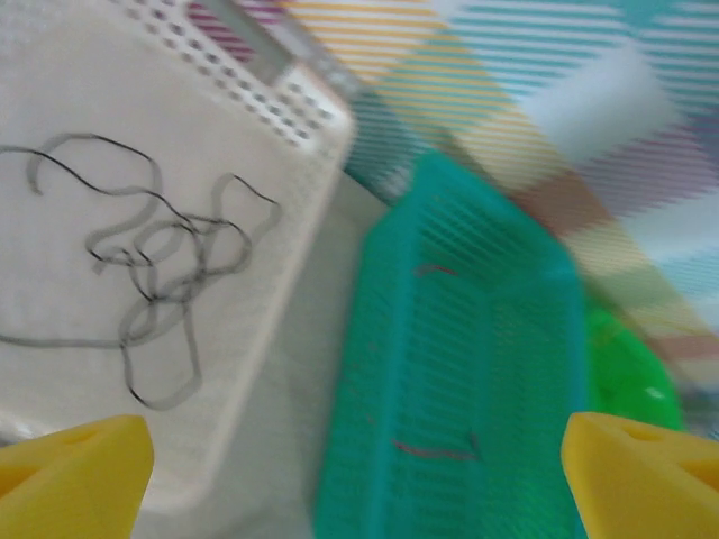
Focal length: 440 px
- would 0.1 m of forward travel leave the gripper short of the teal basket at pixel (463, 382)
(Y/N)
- Y
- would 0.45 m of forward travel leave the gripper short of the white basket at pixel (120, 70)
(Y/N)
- N
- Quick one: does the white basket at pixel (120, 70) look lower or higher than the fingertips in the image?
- In the image, the white basket at pixel (120, 70) appears higher than the fingertips.
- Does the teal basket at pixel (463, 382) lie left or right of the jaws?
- I'd say right.
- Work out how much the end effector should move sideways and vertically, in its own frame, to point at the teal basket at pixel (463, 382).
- Shift 0.120 m to the right and 0.246 m down.
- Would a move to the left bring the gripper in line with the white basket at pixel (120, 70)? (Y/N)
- Y
